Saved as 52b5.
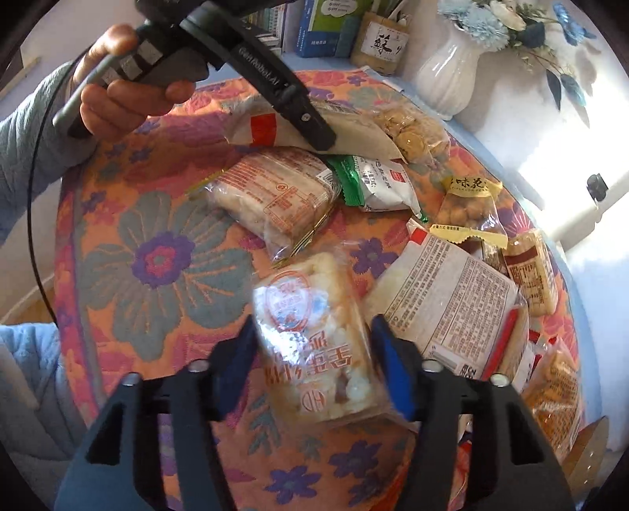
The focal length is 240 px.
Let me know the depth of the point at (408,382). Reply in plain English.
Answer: Its depth is about 0.070 meters.
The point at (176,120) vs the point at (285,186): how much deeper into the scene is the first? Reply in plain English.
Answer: Around 0.060 meters deeper.
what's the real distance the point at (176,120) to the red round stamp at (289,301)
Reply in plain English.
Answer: Straight line: 0.225 meters.
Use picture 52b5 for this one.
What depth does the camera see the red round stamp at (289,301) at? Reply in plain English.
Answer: 0.104 meters.
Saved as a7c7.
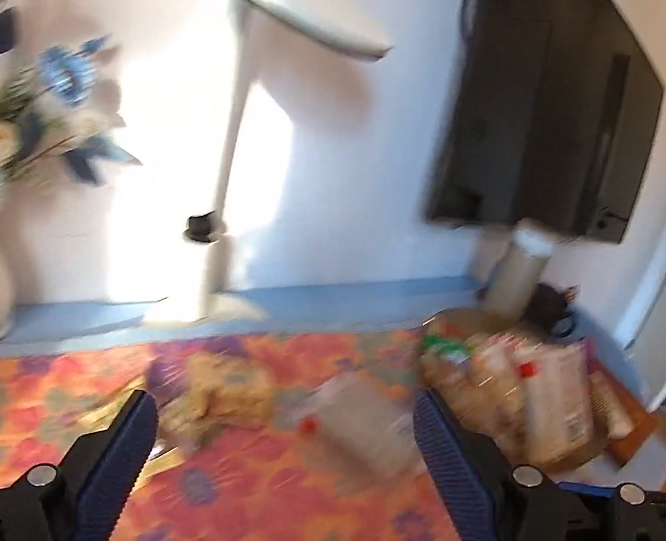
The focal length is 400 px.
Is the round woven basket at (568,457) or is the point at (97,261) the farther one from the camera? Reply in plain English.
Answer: That's the point at (97,261).
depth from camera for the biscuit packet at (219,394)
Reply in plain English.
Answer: Maybe 0.315 meters.
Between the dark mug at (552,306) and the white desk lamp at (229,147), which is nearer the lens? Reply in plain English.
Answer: the white desk lamp
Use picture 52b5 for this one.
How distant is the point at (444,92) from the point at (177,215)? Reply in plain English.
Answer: About 0.370 meters.
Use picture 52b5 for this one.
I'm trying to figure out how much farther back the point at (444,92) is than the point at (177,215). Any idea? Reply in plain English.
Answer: I'd say 0.104 meters.
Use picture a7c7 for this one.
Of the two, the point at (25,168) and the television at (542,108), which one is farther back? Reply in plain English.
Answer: That's the television at (542,108).
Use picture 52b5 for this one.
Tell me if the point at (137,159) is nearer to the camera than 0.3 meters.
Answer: Yes.
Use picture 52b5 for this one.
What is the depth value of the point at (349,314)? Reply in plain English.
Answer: Estimated at 0.097 meters.
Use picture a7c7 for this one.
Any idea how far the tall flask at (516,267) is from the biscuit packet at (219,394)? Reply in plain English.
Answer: Straight line: 0.449 meters.
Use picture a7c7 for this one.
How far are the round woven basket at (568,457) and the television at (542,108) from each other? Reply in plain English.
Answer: Around 0.509 meters, point to point.
